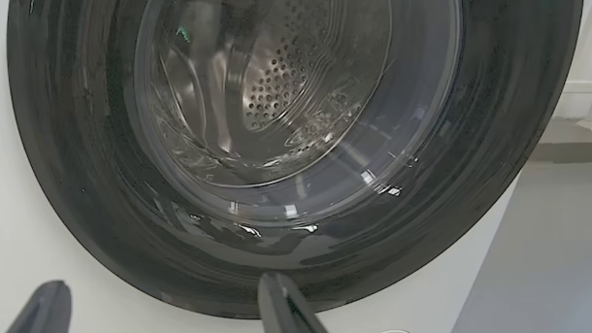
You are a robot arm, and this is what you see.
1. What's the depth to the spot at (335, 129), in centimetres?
51 cm.
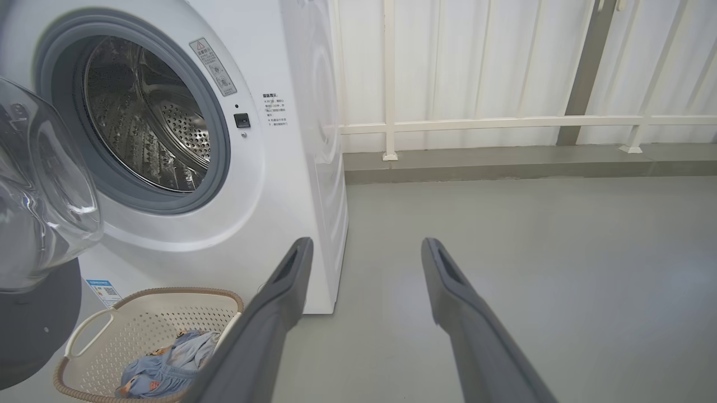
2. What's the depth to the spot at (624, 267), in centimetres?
67 cm.
